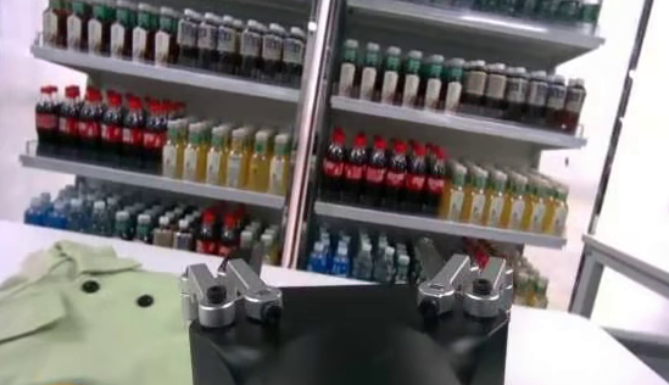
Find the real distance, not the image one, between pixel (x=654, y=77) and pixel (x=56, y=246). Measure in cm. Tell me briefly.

As the crow flies, pixel (x=654, y=77) to pixel (x=56, y=246) is 239.7 cm.

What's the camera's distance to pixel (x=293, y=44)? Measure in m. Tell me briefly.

The distance between the lens and pixel (x=293, y=44) is 1.358 m.

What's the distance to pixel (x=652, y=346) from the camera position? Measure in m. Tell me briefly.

The depth of pixel (x=652, y=346) is 2.006 m.

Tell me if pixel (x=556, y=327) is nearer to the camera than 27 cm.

No

